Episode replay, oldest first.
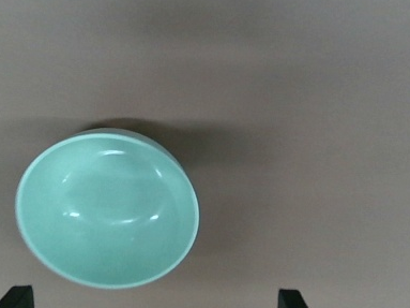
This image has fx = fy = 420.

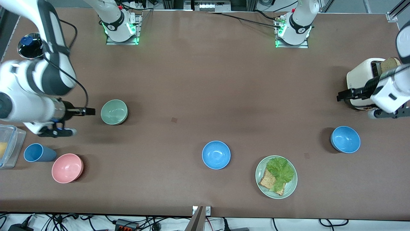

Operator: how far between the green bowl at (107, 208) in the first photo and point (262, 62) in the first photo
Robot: Roughly 0.176m in a straight line.
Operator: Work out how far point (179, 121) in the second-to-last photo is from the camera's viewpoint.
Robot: It's 0.330m away.
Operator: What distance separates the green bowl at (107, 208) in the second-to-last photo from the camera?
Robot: I'd say 0.352m.
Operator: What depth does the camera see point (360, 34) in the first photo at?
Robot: Roughly 0.305m from the viewpoint.
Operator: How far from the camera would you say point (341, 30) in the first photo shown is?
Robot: 0.303m from the camera.
